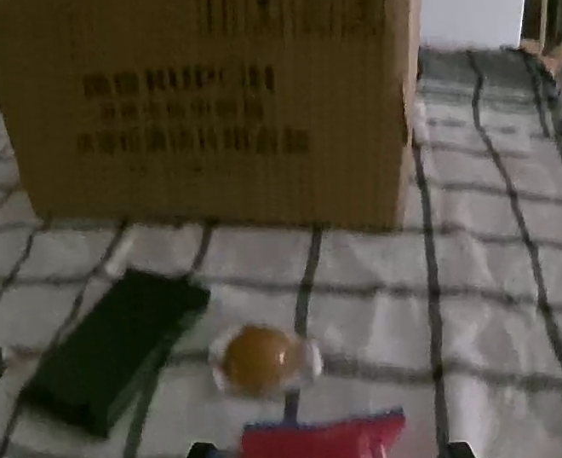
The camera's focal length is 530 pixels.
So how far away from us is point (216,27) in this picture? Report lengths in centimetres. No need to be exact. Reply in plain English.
Relative to the camera, point (216,27) sits at a depth of 22 centimetres.
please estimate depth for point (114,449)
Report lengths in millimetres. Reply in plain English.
The camera sees point (114,449) at a depth of 175 millimetres.
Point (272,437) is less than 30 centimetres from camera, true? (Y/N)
Y
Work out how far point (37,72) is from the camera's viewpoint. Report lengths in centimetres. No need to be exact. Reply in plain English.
Seen from the camera, point (37,72) lies at a depth of 25 centimetres.
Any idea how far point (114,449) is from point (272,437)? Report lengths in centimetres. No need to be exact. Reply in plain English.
The distance from point (114,449) to point (272,437) is 6 centimetres.
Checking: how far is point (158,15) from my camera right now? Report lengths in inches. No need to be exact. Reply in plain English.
The camera is separated from point (158,15) by 9 inches.
